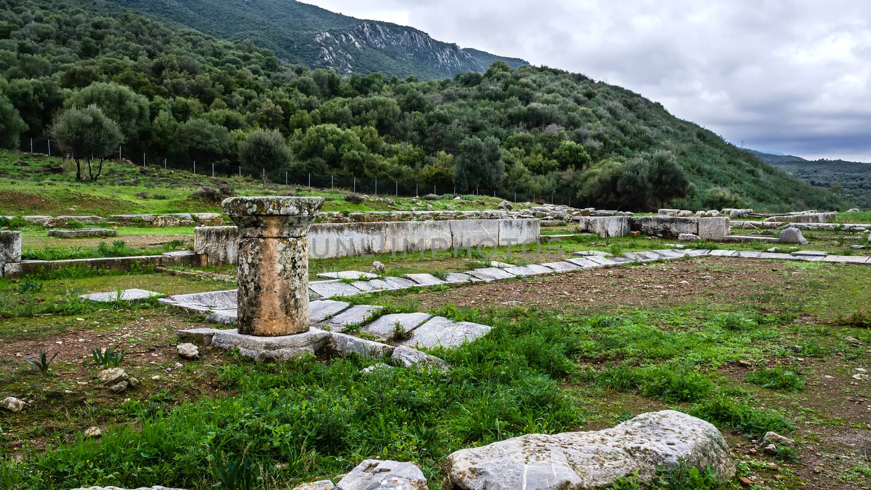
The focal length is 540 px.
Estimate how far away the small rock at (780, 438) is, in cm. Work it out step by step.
Edge pixels: (762, 437), (794, 442)
Real size ≈ 19.6 cm
Size in the image = √((794 − 762)² + (442 − 437)²) = 32 px
Distance = focal length × real size ÷ size in the image = 540 × 19.6 ÷ 32 = 330.8 cm
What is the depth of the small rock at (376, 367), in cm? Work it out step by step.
Edge pixels: (359, 372), (390, 365)
Real size ≈ 25.2 cm
Size in the image = √((390 − 359)² + (372 − 365)²) = 32 px
Distance = focal length × real size ÷ size in the image = 540 × 25.2 ÷ 32 = 425.2 cm
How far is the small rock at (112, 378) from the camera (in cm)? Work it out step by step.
Edge pixels: (99, 381), (125, 371)
Real size ≈ 20.9 cm
Size in the image = √((125 − 99)² + (381 − 371)²) = 28 px
Distance = focal length × real size ÷ size in the image = 540 × 20.9 ÷ 28 = 403.1 cm
